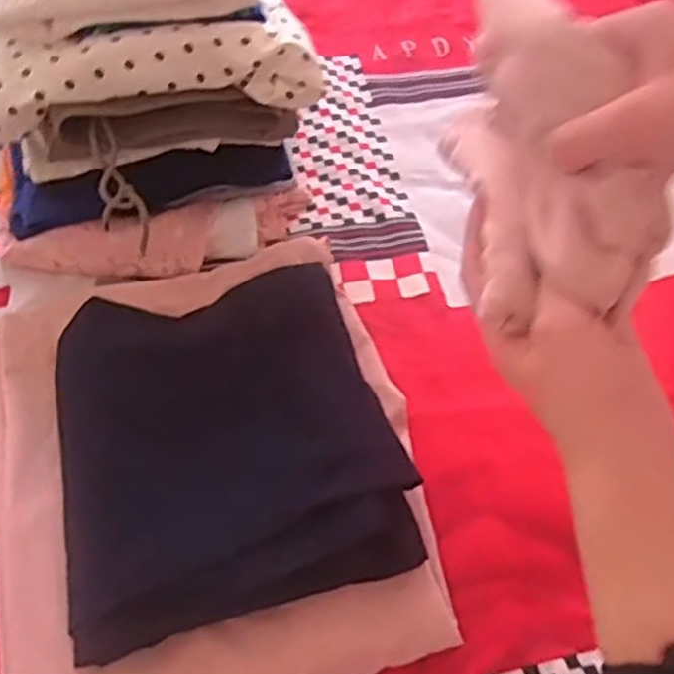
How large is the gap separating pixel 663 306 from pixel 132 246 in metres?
0.492

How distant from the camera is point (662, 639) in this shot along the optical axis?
306mm

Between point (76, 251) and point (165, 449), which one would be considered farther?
point (76, 251)

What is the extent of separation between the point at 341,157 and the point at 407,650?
0.493 metres

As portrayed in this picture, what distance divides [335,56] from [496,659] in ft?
2.227

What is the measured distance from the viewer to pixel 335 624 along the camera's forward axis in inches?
19.92

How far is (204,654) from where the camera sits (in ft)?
1.582

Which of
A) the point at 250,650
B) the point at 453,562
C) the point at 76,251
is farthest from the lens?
the point at 76,251

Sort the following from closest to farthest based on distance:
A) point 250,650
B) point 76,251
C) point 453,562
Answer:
point 250,650
point 453,562
point 76,251

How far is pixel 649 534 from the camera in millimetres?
315

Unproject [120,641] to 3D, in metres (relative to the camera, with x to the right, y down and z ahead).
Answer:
(-0.129, 0.180, 0.466)

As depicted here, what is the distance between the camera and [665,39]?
30.9 centimetres

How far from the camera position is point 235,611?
19.03 inches

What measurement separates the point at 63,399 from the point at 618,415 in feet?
1.252

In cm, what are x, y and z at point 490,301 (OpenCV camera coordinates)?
(7.4, -1.7, 36.1)

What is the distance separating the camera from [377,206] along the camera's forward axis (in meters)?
0.754

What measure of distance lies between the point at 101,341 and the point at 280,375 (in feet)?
0.452

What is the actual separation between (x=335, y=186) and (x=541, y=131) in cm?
43.9

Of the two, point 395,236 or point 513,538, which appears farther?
point 395,236

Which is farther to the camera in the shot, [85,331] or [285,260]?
[285,260]

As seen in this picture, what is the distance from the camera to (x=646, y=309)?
2.242 ft

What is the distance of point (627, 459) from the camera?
0.327 meters

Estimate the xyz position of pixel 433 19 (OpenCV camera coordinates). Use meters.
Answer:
(0.126, -0.416, 0.954)
